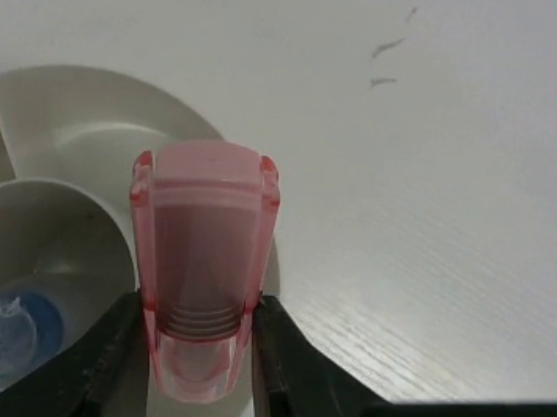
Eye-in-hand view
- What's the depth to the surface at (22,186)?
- roughly 182 mm
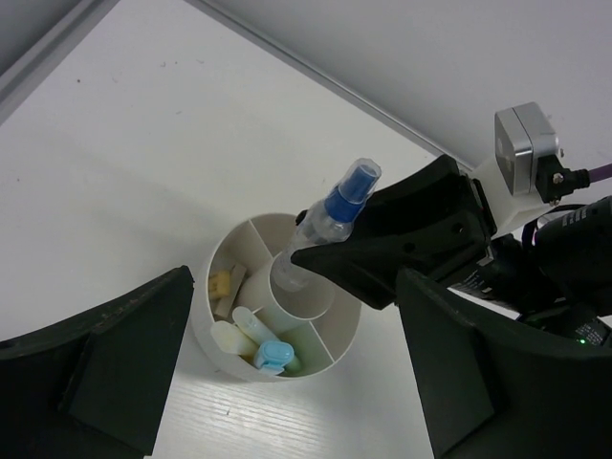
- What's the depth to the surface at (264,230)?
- roughly 363 mm
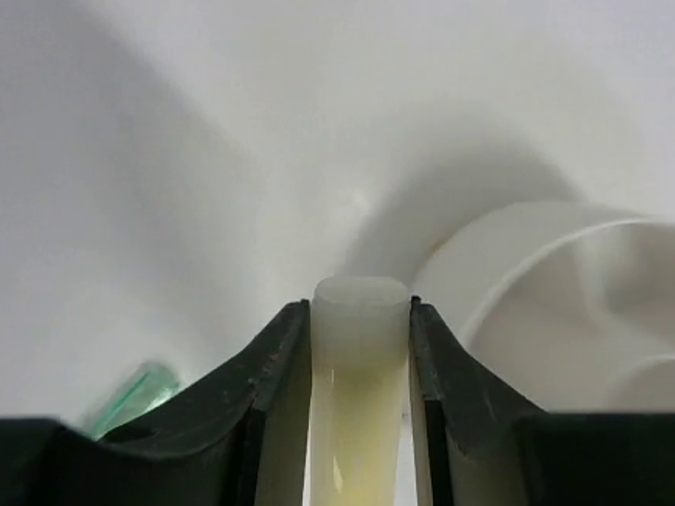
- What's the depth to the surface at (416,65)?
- roughly 286 mm
